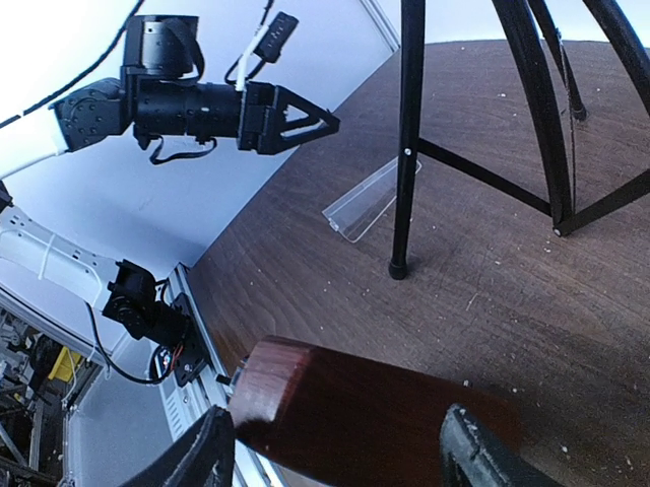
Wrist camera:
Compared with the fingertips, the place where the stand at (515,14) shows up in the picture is higher.
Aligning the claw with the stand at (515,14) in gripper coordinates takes 93 millimetres right and 140 millimetres up.
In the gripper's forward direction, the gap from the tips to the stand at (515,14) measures 105 millimetres.
